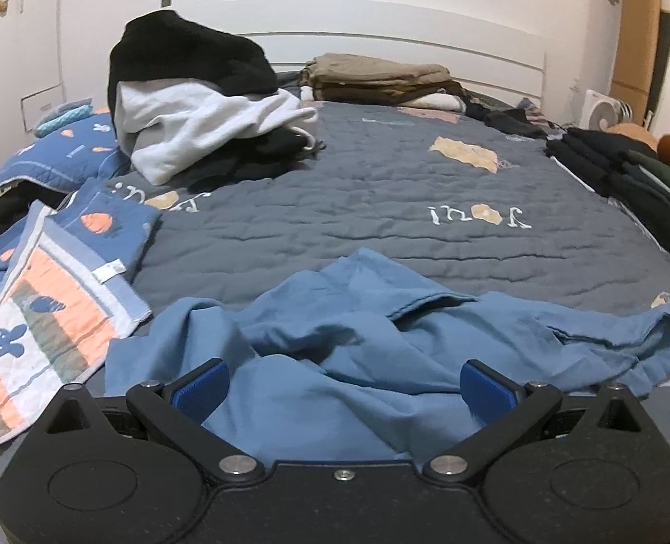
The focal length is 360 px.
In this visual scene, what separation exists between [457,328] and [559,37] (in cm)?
216.3

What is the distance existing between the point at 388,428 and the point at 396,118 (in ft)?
3.852

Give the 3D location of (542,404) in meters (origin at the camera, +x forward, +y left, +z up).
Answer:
(0.077, -0.053, -0.034)

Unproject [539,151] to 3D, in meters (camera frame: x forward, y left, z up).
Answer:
(1.049, -0.697, 0.417)

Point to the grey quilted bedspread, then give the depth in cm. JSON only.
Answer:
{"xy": [359, 188], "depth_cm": 64.1}

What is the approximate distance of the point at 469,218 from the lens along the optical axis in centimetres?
57.1

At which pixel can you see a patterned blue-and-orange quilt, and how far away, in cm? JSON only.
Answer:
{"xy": [41, 313], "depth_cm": 30.8}

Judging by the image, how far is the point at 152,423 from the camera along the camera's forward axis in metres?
0.072

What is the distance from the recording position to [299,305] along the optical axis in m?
0.343

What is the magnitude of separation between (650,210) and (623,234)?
139 millimetres

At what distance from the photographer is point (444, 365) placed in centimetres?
24.8

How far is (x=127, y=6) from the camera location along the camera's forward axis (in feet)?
4.486

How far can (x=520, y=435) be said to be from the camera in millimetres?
66

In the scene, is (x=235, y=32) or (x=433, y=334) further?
(x=235, y=32)

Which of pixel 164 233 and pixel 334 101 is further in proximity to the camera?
pixel 334 101

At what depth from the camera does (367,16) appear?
1.427 metres

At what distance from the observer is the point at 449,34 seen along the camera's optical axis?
1.458 meters

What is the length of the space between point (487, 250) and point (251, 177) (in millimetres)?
429

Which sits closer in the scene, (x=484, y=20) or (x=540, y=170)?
(x=540, y=170)
